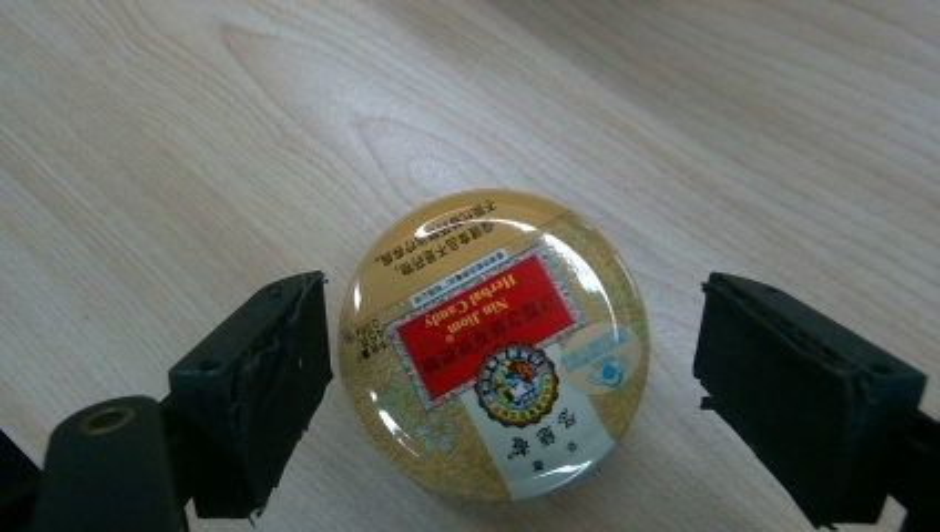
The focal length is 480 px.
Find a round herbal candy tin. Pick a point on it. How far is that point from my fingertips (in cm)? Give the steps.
Where the fingertips would meet: at (507, 293), depth ≈ 11.2 cm
Round herbal candy tin: at (495, 338), depth ≈ 11.1 cm
Forward = object depth − fingertip depth = 11.1 − 11.2 = -0.1 cm
Right of the fingertips ≈ -0.3 cm
Down from the fingertips ≈ 1.0 cm
Distance = √(forward² + right² + down²) = √((-0.1)² + (-0.3)² + 1.0²) = 1.0 cm
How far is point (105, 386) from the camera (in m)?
0.139
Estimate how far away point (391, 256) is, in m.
0.118
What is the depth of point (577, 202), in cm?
14.0
